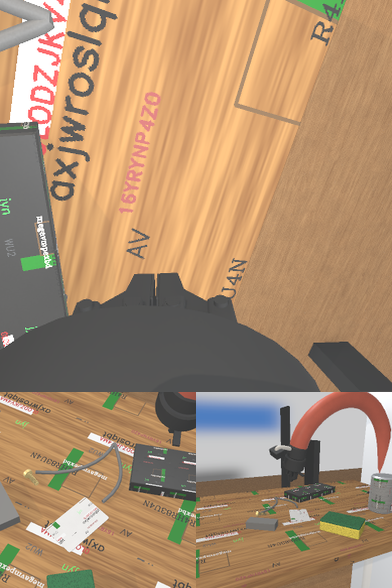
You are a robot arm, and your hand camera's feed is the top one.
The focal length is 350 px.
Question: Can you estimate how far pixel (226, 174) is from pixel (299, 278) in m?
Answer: A straight line from pixel (299, 278) to pixel (226, 174) would be 1.48 m long.

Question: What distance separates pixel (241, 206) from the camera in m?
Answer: The depth of pixel (241, 206) is 0.19 m.

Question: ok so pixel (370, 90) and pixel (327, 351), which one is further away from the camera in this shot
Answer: Out of pixel (370, 90) and pixel (327, 351), the one further from the camera is pixel (327, 351).

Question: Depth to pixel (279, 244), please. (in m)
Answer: The depth of pixel (279, 244) is 1.43 m.

